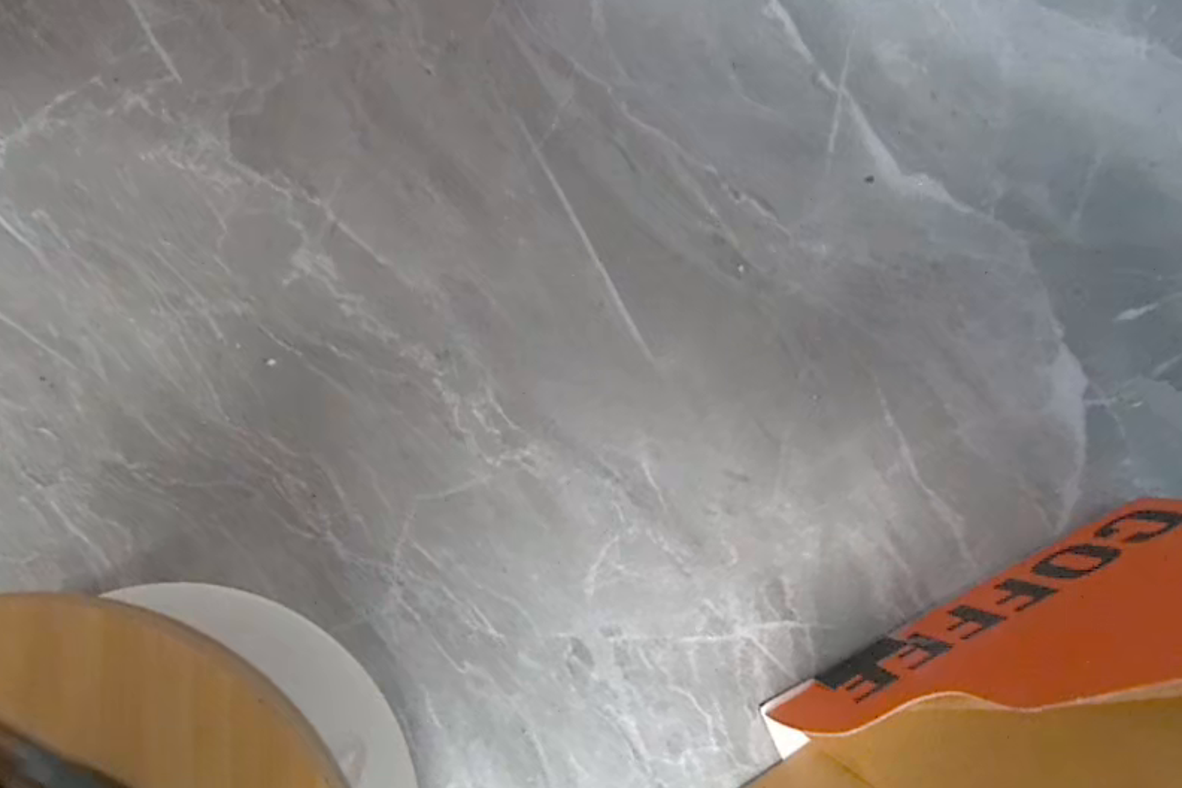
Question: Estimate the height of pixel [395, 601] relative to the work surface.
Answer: 0.0 cm.

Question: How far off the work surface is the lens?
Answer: 24.3 cm.

